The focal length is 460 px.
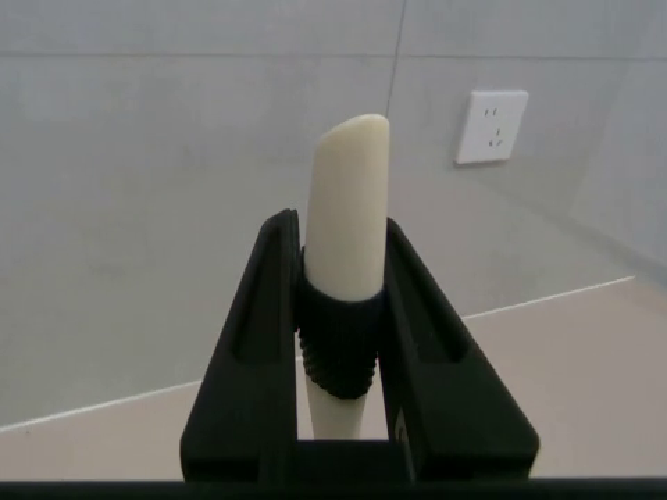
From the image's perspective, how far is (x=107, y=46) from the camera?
34.5 cm

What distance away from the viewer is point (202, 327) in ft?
1.681

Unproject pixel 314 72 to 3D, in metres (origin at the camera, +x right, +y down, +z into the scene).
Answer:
(-0.019, -0.168, 0.433)

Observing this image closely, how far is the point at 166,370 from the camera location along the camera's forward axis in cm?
51.4

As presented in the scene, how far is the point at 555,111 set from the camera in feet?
1.969

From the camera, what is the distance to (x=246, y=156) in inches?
17.38

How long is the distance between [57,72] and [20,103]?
0.038 m

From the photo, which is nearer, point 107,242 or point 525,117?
point 107,242

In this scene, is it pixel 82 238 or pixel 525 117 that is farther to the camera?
pixel 525 117

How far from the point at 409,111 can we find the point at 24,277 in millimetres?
421

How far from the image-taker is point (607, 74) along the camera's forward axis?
60.9 centimetres

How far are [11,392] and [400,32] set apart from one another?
54.1 centimetres

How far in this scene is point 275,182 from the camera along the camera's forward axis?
47.0 centimetres

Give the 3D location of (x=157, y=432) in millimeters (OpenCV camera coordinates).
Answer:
(-198, 206, 493)

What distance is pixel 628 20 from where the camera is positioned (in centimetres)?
58.0

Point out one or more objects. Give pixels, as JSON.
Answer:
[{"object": "white utensil handle", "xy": [350, 181]}]

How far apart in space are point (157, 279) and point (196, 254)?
48 mm

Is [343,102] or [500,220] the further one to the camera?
[500,220]
